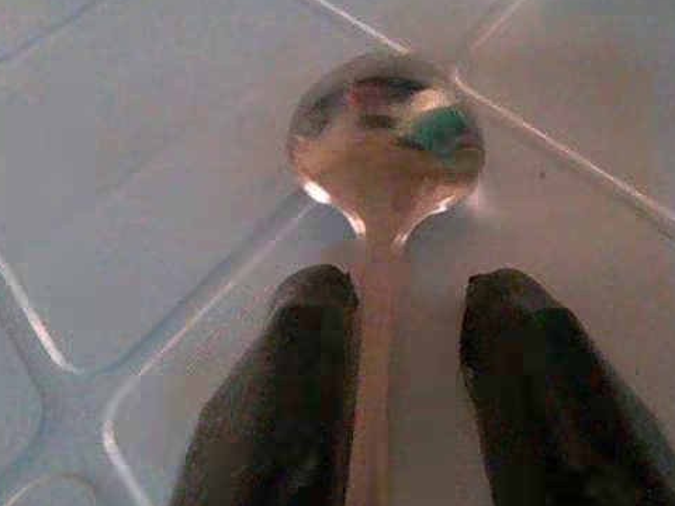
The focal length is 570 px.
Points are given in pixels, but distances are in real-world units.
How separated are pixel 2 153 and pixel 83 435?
7.6 cm

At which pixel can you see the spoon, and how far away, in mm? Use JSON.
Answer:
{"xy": [386, 149], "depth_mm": 124}

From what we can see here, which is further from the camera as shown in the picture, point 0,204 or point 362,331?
point 0,204

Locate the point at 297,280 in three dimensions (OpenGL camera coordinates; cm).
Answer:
(-0.7, -0.5, -10.4)

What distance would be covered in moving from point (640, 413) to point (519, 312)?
2.3cm

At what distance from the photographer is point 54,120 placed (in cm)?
14.0

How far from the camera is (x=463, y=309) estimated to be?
0.096 metres

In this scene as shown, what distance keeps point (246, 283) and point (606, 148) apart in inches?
3.03

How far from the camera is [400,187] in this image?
0.121m

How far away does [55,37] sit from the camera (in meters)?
0.158

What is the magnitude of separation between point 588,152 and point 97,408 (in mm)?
104

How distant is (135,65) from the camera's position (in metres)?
0.147

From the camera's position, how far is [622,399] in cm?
6.8

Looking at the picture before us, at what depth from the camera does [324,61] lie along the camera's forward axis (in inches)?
5.38

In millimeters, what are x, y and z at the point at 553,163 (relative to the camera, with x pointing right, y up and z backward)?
(44, 18, -113)

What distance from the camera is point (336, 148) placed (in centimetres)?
12.5

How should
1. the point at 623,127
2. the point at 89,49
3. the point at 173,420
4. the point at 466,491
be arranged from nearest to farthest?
the point at 466,491, the point at 173,420, the point at 623,127, the point at 89,49

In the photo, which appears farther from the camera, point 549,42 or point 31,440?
point 549,42
